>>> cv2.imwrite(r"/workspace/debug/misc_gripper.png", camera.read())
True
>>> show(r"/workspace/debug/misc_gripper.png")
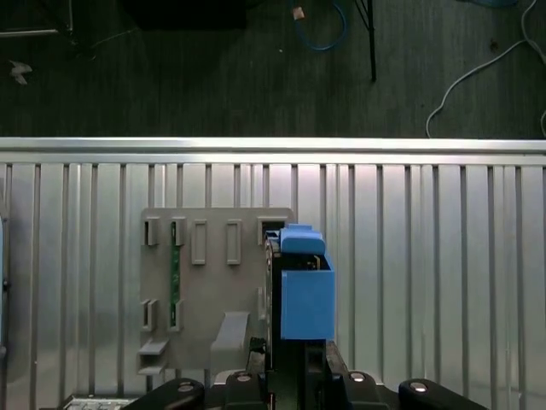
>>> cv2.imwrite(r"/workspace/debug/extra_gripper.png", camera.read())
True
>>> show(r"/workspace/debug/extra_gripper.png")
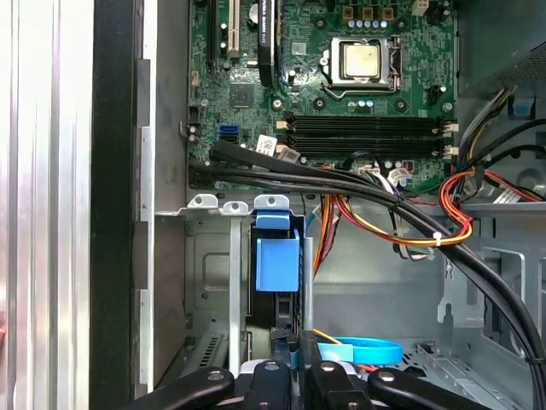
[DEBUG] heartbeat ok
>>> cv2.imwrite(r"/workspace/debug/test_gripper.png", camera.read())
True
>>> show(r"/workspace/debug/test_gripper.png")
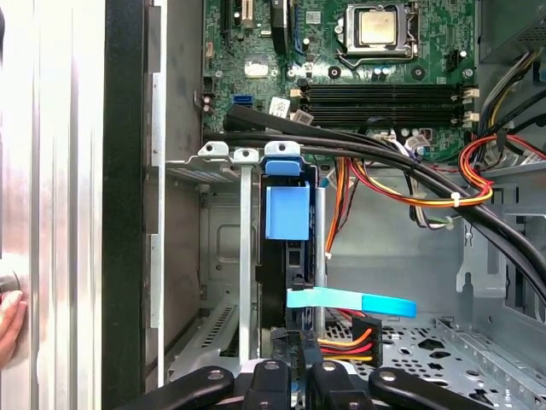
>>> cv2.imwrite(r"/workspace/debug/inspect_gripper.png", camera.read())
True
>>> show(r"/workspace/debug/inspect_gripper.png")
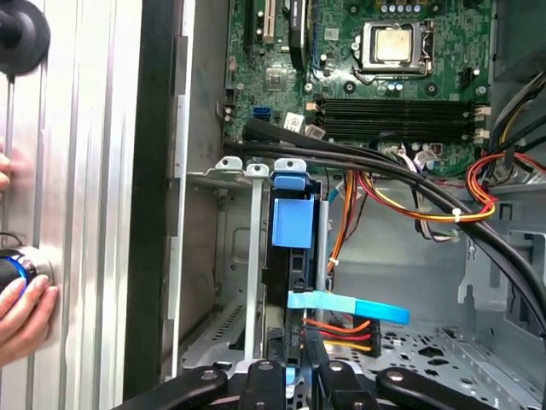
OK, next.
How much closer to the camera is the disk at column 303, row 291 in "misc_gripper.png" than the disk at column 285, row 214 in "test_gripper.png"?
0.048 meters
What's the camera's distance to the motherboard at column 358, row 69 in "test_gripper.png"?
about 0.305 meters
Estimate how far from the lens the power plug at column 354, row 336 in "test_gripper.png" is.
about 0.177 meters
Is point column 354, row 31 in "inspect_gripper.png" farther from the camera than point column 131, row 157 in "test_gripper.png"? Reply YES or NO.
YES
